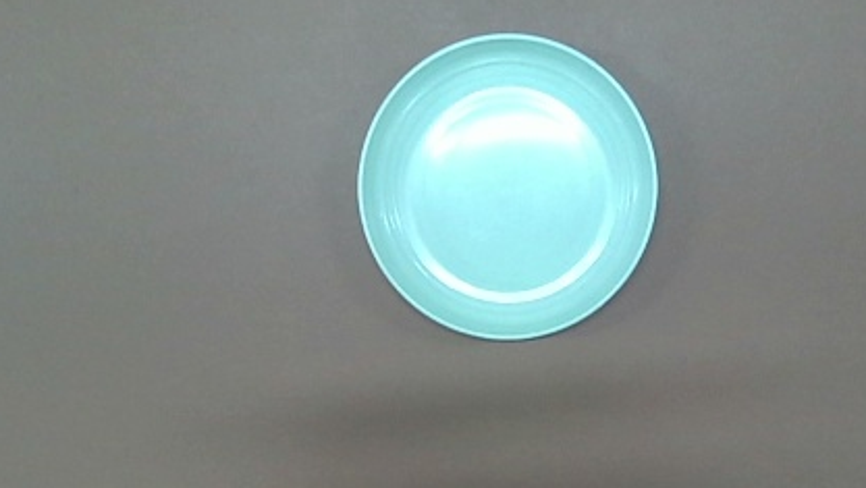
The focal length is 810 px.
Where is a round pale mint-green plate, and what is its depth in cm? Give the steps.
Position in the image: (509, 175)
Edges: (401, 293), (614, 80)
Span in pixels = sqrt((614 - 401)**2 + (293 - 80)**2) = 301 px
Physical span ~ 19.8 cm
Depth = focal length * physical span / span in pixels = 810 * 19.8 / 301 = 53.3 cm
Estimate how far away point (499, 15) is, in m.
0.536
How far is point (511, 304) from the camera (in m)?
0.563
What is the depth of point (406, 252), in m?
0.554
